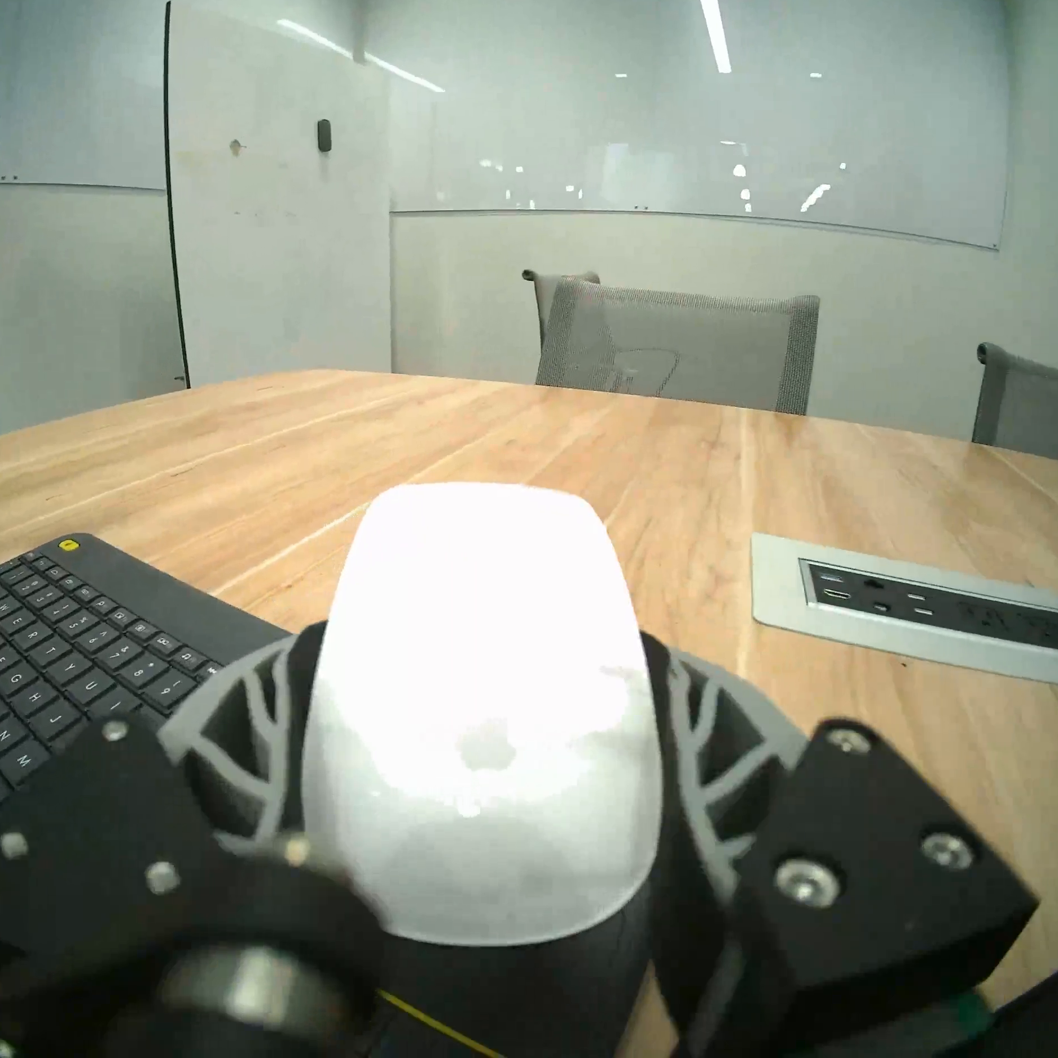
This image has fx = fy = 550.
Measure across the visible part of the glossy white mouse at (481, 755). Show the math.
Real size ≈ 9.4 cm
Endpoints: (481, 483), (481, 945)
Apparent size = 945 - 483 = 462 px
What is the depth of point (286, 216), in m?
2.162
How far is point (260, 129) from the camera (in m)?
1.929
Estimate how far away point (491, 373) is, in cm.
297.9
